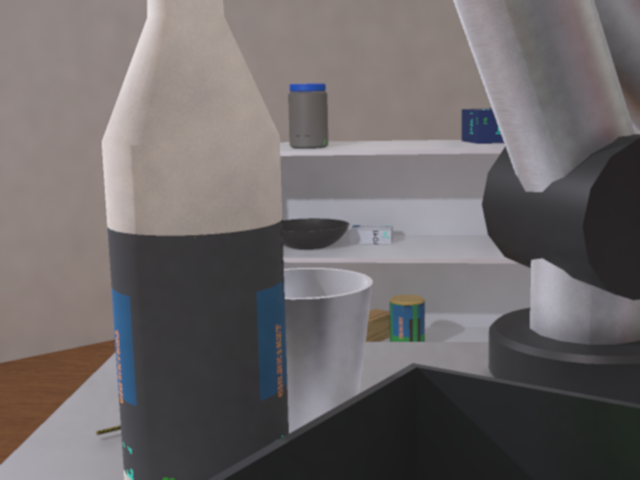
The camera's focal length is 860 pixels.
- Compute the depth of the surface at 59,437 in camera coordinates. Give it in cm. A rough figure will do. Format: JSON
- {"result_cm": 52}
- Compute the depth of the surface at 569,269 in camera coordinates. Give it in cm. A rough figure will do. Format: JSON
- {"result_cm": 56}
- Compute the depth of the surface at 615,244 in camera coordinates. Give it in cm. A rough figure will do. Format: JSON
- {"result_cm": 53}
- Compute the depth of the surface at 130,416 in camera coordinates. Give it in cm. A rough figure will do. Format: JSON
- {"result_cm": 37}
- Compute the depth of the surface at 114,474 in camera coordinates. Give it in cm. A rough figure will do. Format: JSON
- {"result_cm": 47}
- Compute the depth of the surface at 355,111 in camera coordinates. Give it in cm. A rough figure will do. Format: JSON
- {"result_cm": 408}
